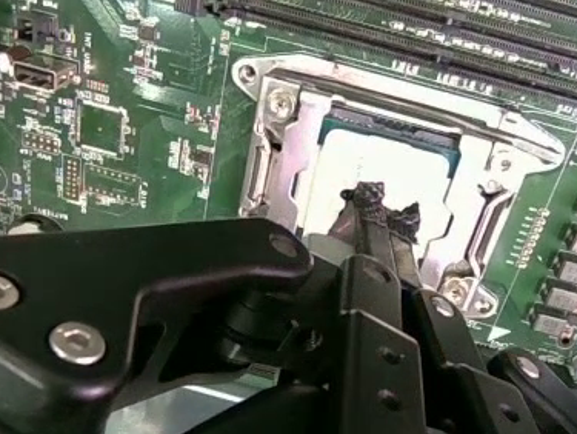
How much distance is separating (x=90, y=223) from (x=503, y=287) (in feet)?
0.481

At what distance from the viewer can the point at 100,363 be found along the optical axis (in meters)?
0.071

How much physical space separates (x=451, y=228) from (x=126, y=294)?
130 mm

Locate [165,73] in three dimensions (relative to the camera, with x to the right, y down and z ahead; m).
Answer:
(-0.038, -0.044, 0.196)

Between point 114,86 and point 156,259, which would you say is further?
point 114,86

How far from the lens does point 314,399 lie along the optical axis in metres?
0.085

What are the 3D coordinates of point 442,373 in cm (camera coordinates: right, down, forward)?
(2.6, 2.6, 10.0)

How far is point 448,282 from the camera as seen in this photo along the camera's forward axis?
0.198 m

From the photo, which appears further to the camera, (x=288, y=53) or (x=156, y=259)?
(x=288, y=53)

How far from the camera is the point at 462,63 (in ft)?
0.575

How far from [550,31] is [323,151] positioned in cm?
7.1

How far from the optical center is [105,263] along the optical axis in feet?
0.289

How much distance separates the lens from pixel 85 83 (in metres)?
0.202

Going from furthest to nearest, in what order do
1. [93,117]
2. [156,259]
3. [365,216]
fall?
[93,117] → [365,216] → [156,259]

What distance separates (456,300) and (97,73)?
13.7 centimetres

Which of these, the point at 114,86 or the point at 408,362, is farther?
the point at 114,86

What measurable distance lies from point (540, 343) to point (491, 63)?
0.099 meters

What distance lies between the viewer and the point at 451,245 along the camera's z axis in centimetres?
19.3

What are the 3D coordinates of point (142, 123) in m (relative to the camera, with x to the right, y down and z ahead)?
(-0.047, -0.030, 0.204)

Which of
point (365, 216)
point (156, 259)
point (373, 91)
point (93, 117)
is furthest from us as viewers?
point (93, 117)

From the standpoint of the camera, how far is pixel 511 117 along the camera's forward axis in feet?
0.583

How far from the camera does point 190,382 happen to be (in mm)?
104

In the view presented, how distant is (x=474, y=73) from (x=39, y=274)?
137mm
